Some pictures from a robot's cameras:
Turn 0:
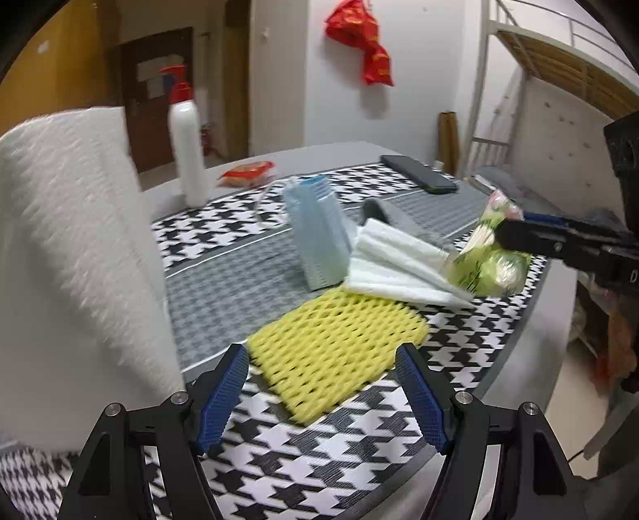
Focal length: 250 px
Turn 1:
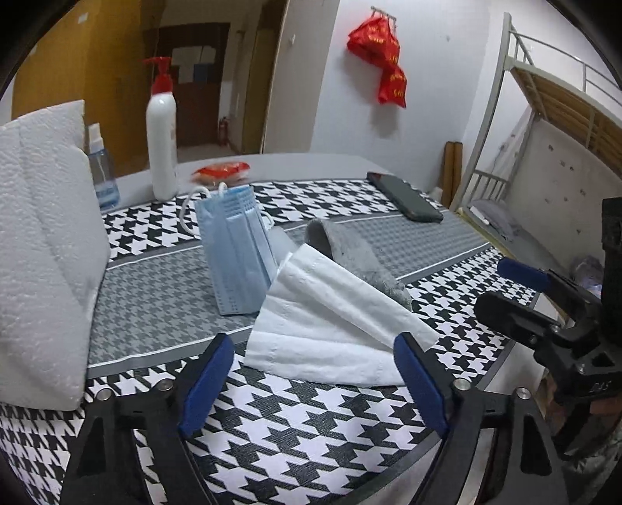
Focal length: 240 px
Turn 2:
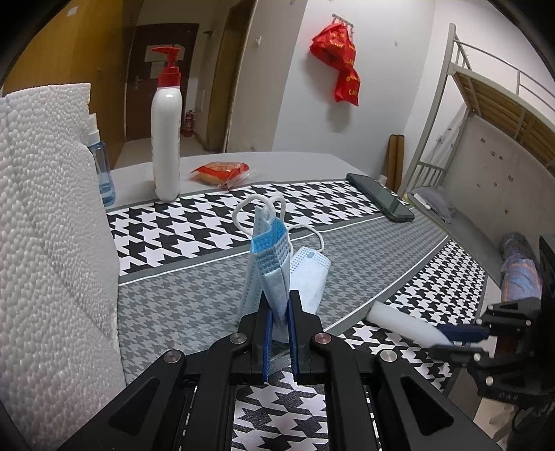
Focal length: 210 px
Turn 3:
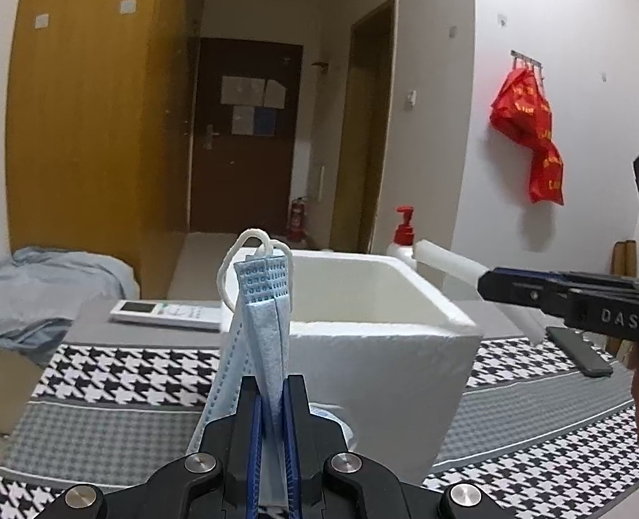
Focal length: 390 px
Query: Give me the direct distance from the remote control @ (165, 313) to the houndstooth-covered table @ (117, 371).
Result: roughly 14.4 cm
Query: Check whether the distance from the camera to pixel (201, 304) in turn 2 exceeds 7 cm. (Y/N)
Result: Y
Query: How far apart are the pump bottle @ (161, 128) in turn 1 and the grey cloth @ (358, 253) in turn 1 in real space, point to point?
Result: It comes to 26.9 cm.
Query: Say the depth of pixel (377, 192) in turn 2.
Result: Maybe 39.0 cm.
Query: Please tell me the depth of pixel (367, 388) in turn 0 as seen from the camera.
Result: 14.1 cm, roughly.
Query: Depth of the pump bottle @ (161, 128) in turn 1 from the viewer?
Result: I'd estimate 20.7 cm.
